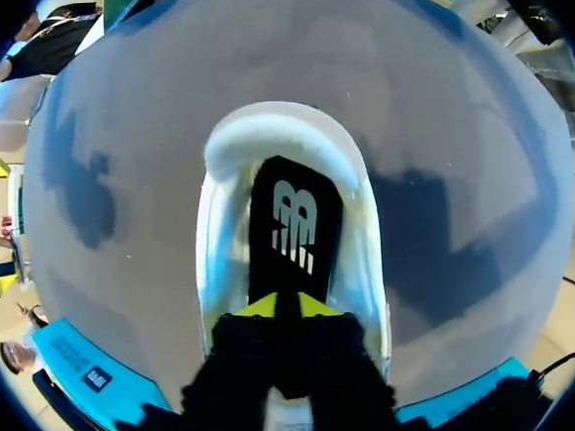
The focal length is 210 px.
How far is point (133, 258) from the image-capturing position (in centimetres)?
18.9

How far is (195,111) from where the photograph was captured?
0.548 ft

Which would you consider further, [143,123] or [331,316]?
[143,123]

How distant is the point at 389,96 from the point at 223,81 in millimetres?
155

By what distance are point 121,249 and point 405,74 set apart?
0.36 metres

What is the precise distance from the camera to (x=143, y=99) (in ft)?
0.55

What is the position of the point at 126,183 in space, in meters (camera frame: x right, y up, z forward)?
(-0.179, 0.035, 0.180)

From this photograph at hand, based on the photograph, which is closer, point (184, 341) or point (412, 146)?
point (412, 146)

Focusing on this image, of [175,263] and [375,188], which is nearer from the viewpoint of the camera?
[375,188]

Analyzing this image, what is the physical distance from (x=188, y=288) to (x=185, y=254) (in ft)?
0.12

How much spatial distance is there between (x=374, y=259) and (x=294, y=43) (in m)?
0.20

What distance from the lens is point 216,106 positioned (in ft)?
0.54

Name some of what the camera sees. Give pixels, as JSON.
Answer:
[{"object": "black insole", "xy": [295, 219]}]

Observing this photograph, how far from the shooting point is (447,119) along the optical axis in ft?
0.49

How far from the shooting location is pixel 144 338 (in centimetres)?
20.3

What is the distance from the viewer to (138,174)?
0.584ft

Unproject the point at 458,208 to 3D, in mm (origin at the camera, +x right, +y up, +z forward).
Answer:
(171, 7, 158)

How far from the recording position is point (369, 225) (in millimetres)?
80
